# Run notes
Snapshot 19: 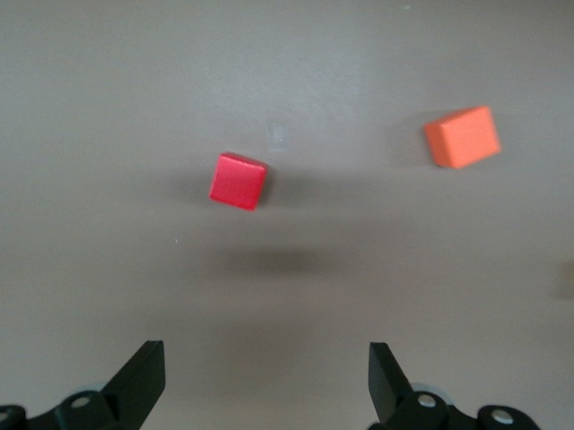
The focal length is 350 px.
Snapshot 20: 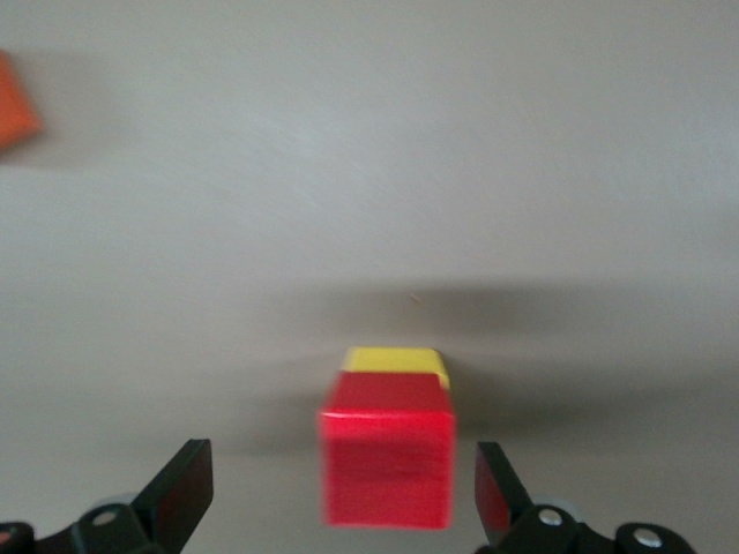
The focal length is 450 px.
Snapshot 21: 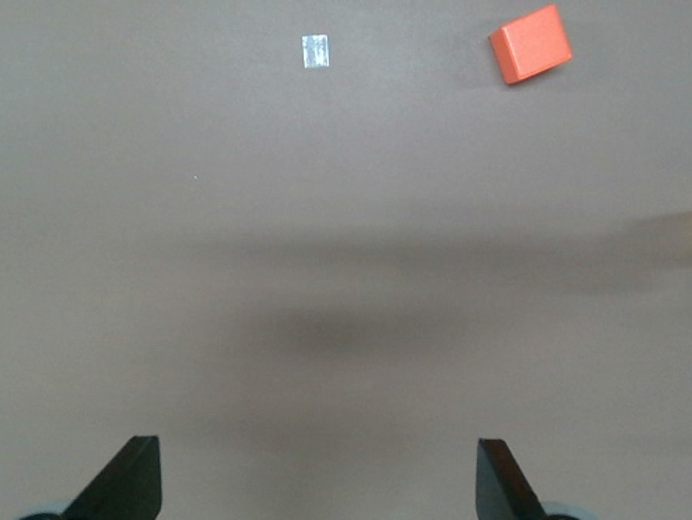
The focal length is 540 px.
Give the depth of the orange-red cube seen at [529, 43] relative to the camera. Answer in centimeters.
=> 45.5 cm
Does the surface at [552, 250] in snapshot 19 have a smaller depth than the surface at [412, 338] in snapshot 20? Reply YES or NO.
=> NO
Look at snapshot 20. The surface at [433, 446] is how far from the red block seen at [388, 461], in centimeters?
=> 1.9 cm
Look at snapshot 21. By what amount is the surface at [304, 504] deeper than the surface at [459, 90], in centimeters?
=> 11.5 cm
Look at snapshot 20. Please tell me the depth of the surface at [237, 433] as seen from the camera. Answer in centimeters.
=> 27.5 cm
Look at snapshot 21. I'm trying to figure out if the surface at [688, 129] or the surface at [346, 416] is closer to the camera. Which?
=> The surface at [688, 129]
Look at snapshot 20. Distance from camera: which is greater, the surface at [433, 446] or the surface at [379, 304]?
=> The surface at [379, 304]
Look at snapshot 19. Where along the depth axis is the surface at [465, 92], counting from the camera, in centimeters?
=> 39.0 cm
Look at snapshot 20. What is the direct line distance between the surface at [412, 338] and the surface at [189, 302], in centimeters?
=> 13.4 cm
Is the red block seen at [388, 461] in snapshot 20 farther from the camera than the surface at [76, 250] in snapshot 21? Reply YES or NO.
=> NO
